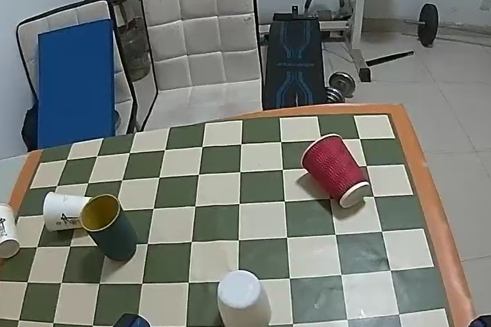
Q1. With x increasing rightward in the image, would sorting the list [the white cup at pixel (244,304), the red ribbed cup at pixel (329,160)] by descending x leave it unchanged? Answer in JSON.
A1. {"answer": "no"}

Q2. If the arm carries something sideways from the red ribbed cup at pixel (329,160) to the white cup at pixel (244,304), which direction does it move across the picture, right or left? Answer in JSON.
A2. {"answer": "left"}

